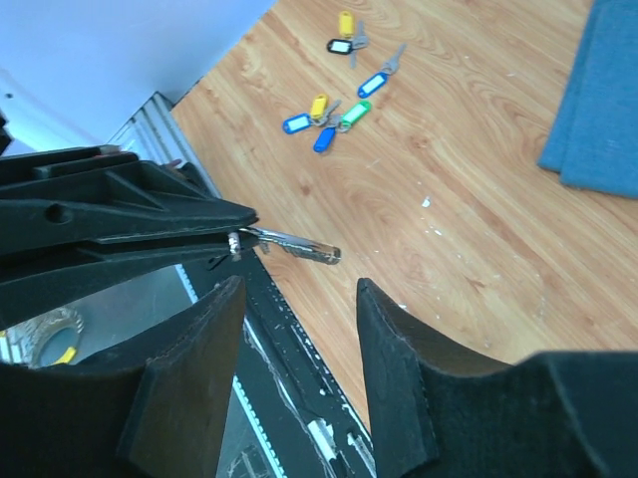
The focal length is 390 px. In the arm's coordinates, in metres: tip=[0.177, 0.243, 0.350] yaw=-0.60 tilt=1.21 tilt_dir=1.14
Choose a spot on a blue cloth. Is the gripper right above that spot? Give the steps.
Blue cloth: pixel (592, 141)
Spot straight below the gripper: (427, 334)
Offset right in the image ≈ 0.192 m
Offset up in the image ≈ 0.194 m
Image right, in the arm's axes = (cos(yaw), sin(yaw)) = (cos(-0.60), sin(-0.60)) = (0.825, -0.565)
Image up, in the arm's axes = (-sin(yaw), cos(yaw)) = (0.565, 0.825)
Move = offset right × image right + offset up × image up = 0.192 × (0.825, -0.565) + 0.194 × (0.565, 0.825) = (0.268, 0.052) m
Goal = tip + move = (0.177, 0.243) + (0.268, 0.052) = (0.445, 0.295) m
Distance to move = √(0.268² + 0.052²) = 0.273 m
Lined up (within 0.02 m)? 0.273 ≥ 0.02, so no
